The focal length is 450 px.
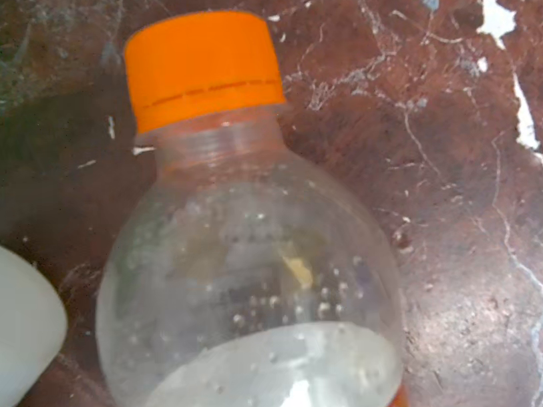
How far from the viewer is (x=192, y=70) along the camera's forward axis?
0.280 ft

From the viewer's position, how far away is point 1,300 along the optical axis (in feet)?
0.35

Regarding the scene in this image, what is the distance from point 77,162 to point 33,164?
0.041 ft

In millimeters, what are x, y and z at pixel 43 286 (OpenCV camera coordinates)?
(-60, 21, 123)

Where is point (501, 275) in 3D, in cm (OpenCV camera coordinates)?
(6.6, 1.9, 12.5)

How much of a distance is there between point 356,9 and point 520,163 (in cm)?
6.0

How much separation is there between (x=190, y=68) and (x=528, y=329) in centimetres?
11.4

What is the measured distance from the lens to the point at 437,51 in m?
0.12

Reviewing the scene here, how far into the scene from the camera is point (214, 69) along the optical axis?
0.09 metres

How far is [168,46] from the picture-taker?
0.09 meters

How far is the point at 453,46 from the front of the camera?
119mm

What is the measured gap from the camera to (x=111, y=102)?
0.415 feet

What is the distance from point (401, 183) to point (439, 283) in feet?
0.10

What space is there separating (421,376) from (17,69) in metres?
0.14

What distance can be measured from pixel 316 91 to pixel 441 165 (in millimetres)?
40

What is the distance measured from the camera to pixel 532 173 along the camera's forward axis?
0.399 ft

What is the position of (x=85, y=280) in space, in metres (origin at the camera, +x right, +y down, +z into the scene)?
(-0.054, 0.021, 0.133)

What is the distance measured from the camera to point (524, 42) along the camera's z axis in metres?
0.12
